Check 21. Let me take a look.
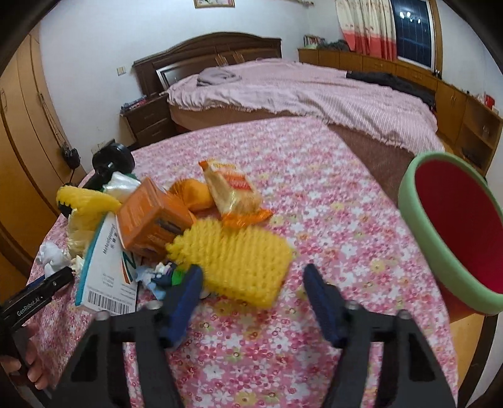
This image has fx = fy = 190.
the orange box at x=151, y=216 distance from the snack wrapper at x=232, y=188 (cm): 7.3
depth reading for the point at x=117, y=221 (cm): 13.5
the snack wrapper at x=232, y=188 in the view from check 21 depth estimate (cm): 16.4
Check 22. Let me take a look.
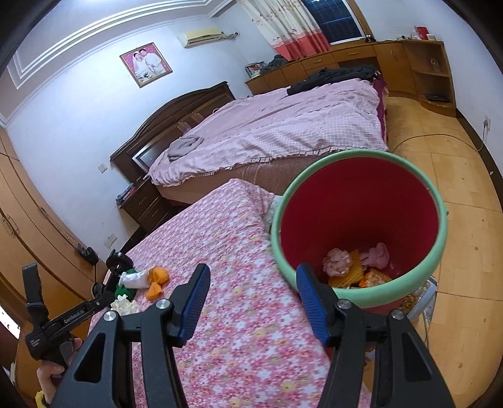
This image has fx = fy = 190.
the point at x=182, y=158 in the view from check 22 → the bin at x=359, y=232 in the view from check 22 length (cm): 140.6
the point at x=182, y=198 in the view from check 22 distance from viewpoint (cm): 157.7
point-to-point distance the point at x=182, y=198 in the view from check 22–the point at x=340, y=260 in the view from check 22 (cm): 147.2
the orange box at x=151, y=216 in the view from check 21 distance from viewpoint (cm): 12.3
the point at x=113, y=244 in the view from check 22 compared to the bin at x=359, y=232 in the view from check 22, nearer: bin at x=359, y=232 in the view from check 22
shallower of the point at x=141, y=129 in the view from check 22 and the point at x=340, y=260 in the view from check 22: point at x=340, y=260 in the view from check 22
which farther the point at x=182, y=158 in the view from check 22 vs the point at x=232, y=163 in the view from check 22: point at x=182, y=158 in the view from check 22
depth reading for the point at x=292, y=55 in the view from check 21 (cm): 230.4
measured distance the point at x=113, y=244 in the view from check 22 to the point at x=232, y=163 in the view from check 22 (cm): 186.0
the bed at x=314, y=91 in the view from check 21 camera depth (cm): 68.3
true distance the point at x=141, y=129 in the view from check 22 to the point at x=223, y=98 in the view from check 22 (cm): 137.2
